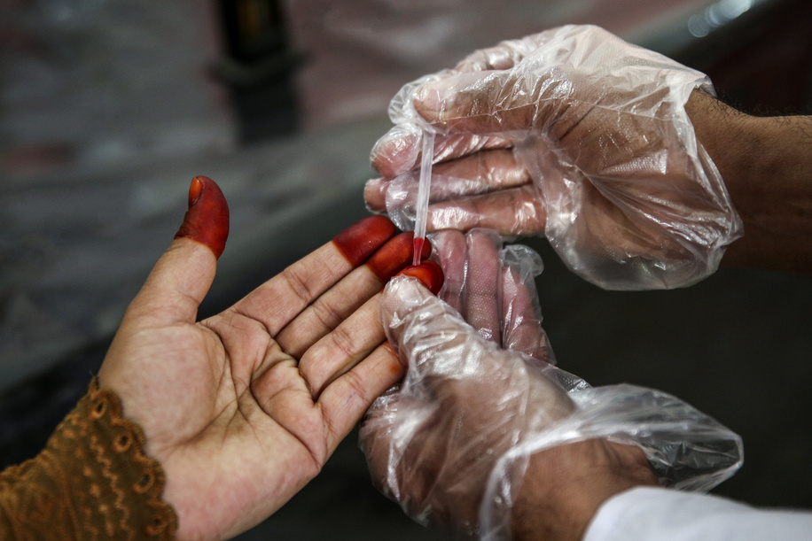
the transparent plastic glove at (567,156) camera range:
28.4 cm
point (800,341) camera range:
37.9 cm
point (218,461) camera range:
22.3 cm
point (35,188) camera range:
36.0 cm
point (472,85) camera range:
27.1 cm
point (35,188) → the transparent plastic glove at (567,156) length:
27.6 cm
